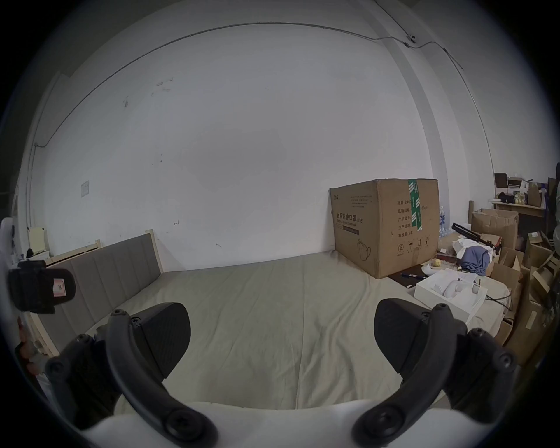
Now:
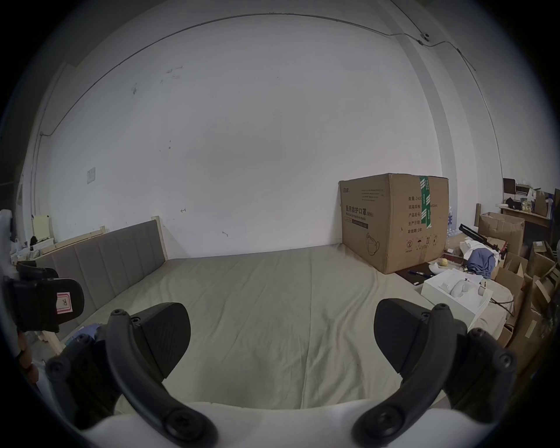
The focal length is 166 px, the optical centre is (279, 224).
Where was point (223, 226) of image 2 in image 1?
[217, 238]
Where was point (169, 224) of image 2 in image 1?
[163, 237]
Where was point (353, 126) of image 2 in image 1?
[342, 133]
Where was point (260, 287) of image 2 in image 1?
[253, 297]
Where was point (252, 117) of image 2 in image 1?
[241, 128]
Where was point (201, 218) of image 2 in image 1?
[194, 231]
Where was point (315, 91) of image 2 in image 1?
[303, 100]
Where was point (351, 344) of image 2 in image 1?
[344, 350]
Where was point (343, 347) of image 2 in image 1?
[336, 353]
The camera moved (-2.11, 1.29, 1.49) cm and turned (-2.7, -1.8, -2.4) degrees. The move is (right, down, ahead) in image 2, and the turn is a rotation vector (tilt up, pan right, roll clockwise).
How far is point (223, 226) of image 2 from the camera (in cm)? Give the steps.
Match in image 1: (217, 238)
Lens distortion: small
Without the rotation = (217, 238) rotated by (2.7, 1.8, 2.4) degrees = (223, 228)
Shift in y = 228 − 226 = 2 px, too small to triangulate
Depth ≈ 123.3 cm
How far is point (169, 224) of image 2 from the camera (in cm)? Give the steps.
Match in image 1: (163, 237)
Lens distortion: too large to triangulate
Depth ≈ 120.3 cm
